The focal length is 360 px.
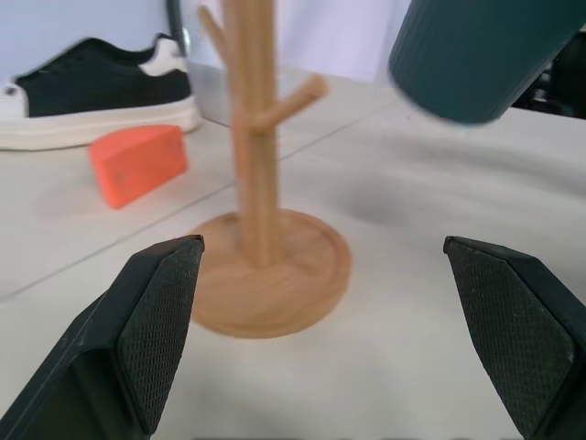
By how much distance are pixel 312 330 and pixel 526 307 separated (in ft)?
0.52

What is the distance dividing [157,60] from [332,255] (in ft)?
1.08

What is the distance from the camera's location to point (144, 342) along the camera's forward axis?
0.07m

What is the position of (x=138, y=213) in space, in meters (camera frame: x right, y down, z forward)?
(-0.140, -0.007, 0.328)

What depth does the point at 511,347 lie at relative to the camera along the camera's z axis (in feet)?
0.24

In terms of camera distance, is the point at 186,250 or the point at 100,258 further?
the point at 100,258

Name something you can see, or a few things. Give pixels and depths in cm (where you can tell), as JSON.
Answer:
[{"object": "orange block", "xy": [138, 164], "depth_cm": 33.5}, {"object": "mug", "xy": [476, 55]}]

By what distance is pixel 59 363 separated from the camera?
0.180ft

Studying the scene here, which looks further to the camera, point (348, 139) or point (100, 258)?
point (348, 139)

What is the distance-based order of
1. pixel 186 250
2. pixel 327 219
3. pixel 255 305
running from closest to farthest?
pixel 186 250 → pixel 255 305 → pixel 327 219

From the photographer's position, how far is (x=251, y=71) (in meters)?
0.17

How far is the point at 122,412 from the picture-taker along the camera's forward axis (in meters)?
0.06

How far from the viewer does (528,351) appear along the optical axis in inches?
2.64

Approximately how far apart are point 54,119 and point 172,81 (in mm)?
139

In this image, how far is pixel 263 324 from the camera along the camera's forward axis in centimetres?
21.6

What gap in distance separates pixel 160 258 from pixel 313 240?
202mm

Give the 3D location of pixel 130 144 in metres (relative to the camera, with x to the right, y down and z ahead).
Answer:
(-0.147, -0.070, 0.327)

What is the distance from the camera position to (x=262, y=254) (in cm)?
24.3
